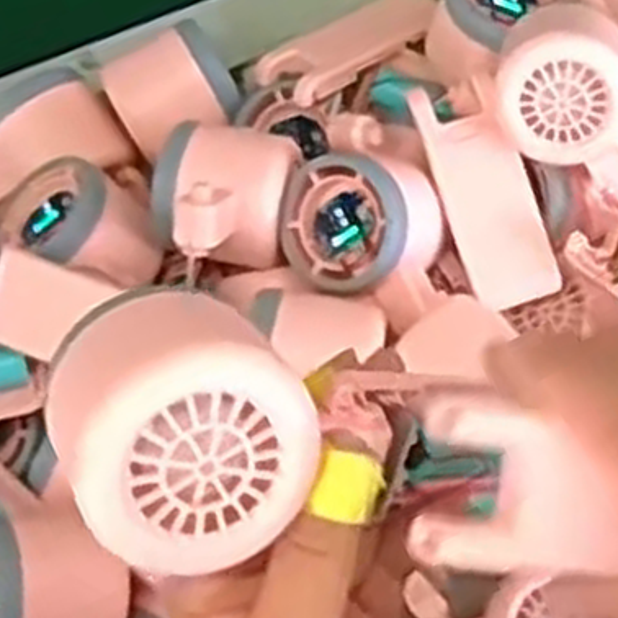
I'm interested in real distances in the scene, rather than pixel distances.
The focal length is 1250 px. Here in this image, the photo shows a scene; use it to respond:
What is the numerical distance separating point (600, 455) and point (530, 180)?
25.4 cm

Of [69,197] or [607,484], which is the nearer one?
[607,484]

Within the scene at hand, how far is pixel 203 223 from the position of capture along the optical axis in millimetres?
508

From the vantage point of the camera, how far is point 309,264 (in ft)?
1.747

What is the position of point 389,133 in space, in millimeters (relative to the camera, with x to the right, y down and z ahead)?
(37, -80, 567)

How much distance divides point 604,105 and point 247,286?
0.164 m

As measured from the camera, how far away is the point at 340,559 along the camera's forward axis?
31.1 centimetres

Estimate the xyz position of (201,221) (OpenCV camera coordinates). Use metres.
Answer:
(-0.042, -0.035, 0.506)

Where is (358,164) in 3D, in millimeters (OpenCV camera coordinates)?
(21, -59, 512)

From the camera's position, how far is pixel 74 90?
59.6 centimetres

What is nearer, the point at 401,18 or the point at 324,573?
the point at 324,573

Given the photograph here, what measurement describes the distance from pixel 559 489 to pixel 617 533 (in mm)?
17

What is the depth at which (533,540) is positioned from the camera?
30.4cm

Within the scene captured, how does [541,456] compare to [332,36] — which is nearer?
[541,456]

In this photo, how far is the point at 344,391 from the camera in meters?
0.331

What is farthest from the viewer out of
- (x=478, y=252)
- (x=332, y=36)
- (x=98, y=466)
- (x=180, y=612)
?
(x=332, y=36)

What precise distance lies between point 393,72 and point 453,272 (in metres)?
0.105

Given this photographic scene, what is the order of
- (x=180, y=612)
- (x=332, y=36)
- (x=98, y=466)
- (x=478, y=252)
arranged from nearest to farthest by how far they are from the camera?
(x=98, y=466)
(x=180, y=612)
(x=478, y=252)
(x=332, y=36)

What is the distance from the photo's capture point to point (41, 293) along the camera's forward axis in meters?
0.509

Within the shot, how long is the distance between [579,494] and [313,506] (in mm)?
66

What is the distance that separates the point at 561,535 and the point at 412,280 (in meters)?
0.240

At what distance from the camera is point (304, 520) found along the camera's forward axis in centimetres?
31.4

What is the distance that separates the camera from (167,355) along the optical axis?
29.3cm
